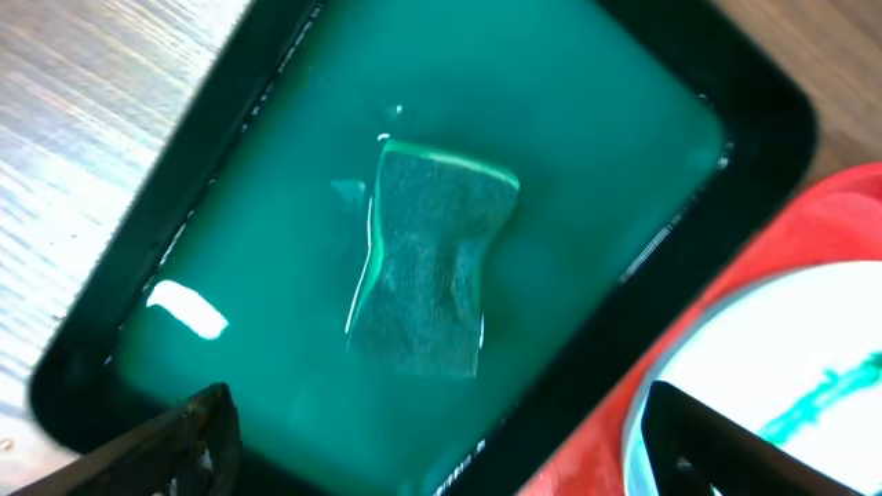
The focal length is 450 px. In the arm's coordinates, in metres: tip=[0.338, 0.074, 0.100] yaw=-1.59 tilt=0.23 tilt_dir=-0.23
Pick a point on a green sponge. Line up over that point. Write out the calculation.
Green sponge: pixel (430, 259)
Going straight down, the gripper lands at: (430, 283)
Error right in the picture ≈ 0.000 m
Error up in the picture ≈ 0.010 m
Picture right, in the arm's axes = (cos(yaw), sin(yaw)) = (cos(-1.59), sin(-1.59)) = (-0.019, -1.000)
Picture up, in the arm's axes = (-sin(yaw), cos(yaw)) = (1.000, -0.019)
Move = error right × picture right + error up × picture up = 0.000 × (-0.019, -1.000) + 0.010 × (1.000, -0.019) = (0.010, 0.000) m
Goal = tip + move = (0.338, 0.074) + (0.010, 0.000) = (0.348, 0.074) m
Distance to move = √(0.010² + 0.000²) = 0.010 m
Lined up to begin with (within 0.02 m)? 0.010 < 0.02, so yes
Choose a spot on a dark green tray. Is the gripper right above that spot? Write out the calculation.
Dark green tray: pixel (276, 179)
Going straight down, the gripper lands at: (430, 283)
Error right in the picture ≈ -0.065 m
Error up in the picture ≈ 0.039 m
Picture right, in the arm's axes = (cos(yaw), sin(yaw)) = (cos(-1.59), sin(-1.59)) = (-0.019, -1.000)
Picture up, in the arm's axes = (-sin(yaw), cos(yaw)) = (1.000, -0.019)
Move = error right × picture right + error up × picture up = -0.065 × (-0.019, -1.000) + 0.039 × (1.000, -0.019) = (0.040, 0.064) m
Goal = tip + move = (0.338, 0.074) + (0.040, 0.064) = (0.378, 0.138) m
Distance to move = √(0.040² + 0.064²) = 0.075 m
Lined up (within 0.02 m)? 0.075 ≥ 0.02, so no
